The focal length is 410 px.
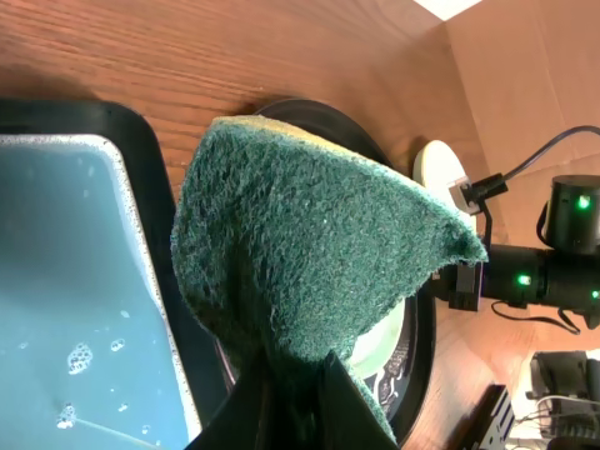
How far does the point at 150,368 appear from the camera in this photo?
0.250 m

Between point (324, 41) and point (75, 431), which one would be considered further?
point (324, 41)

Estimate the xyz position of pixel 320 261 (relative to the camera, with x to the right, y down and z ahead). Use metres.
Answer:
(0.004, 0.008, 0.084)

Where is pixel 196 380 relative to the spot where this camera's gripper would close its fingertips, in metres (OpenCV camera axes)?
(-0.065, 0.068, 0.169)

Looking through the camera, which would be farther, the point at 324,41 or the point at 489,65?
the point at 489,65

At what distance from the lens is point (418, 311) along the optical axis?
20.35 inches

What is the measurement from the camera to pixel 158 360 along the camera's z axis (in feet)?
0.836

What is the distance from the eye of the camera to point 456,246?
9.0cm

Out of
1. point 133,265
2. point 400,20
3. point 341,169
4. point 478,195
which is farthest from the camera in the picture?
point 400,20

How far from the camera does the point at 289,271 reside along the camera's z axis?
84 mm

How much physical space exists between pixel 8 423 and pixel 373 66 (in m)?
0.598

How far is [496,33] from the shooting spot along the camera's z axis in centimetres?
87.5

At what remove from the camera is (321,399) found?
70 millimetres

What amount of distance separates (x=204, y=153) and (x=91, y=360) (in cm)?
19.4

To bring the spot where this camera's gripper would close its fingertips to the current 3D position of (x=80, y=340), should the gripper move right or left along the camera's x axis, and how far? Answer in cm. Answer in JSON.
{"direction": "left", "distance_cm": 12.1}

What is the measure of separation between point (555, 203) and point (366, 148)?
0.224 metres

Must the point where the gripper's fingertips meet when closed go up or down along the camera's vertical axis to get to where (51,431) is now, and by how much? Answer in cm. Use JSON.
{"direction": "down", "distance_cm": 7.3}

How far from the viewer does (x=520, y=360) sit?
810mm

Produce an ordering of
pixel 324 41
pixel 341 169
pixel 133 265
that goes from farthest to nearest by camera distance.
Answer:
1. pixel 324 41
2. pixel 133 265
3. pixel 341 169

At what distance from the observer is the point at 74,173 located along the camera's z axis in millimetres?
243

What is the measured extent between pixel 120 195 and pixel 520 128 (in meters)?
0.868

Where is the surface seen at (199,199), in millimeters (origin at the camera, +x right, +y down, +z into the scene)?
(-22, -6, 89)

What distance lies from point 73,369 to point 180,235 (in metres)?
0.176

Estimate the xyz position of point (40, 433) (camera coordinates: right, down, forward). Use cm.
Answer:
(-13.1, 10.5, 20.1)

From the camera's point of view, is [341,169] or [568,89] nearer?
[341,169]

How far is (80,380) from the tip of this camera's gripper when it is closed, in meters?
0.180

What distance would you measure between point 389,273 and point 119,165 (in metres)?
0.228
